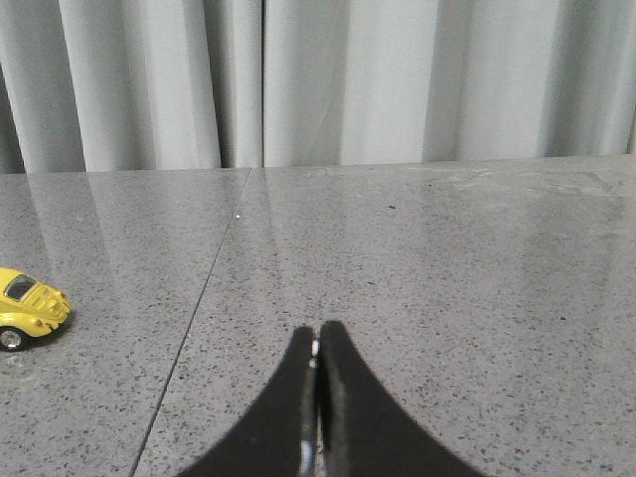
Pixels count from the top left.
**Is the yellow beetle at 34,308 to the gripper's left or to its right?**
Pretty sure it's left.

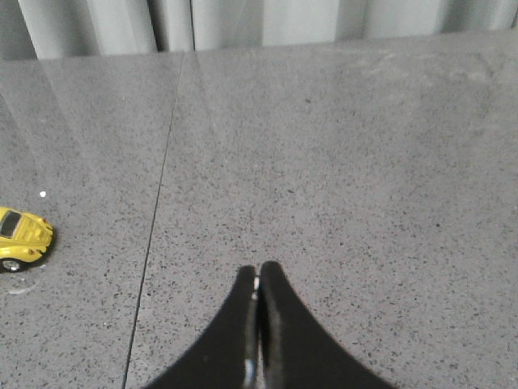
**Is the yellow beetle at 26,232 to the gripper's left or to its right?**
Pretty sure it's left.

